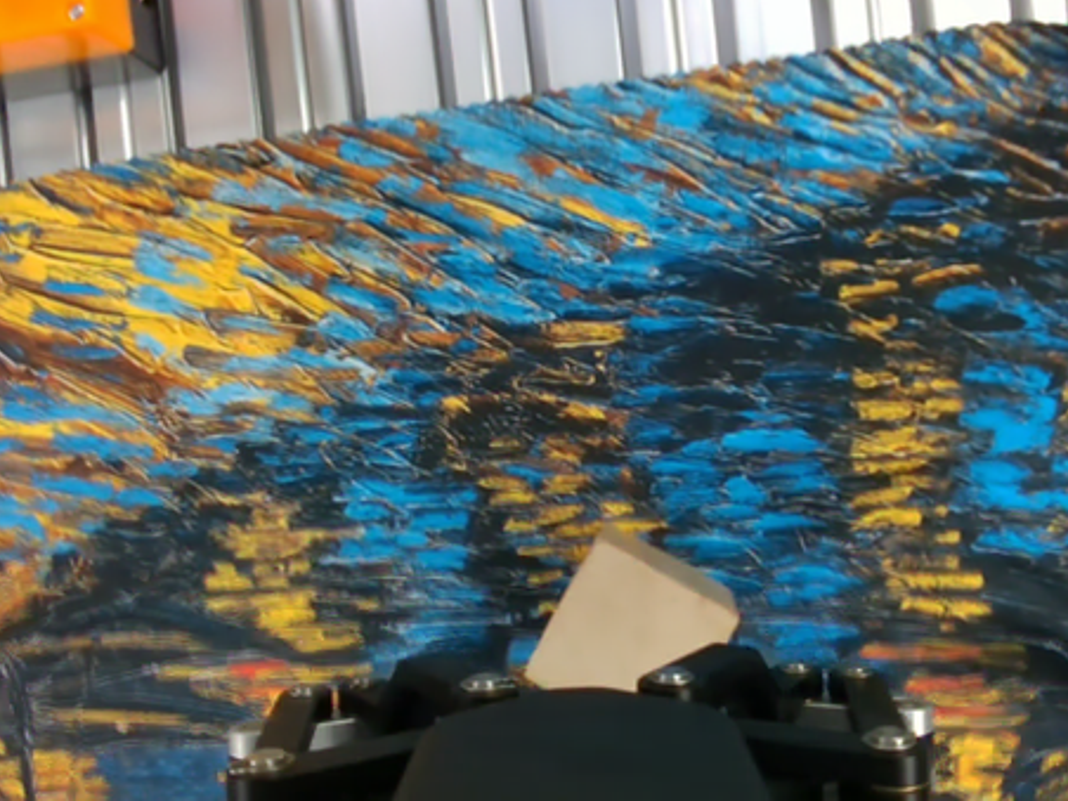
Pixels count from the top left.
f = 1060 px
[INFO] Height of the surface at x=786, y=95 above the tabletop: 0.0 inches
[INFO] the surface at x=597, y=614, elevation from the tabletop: 2.3 inches
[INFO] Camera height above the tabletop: 17.8 inches
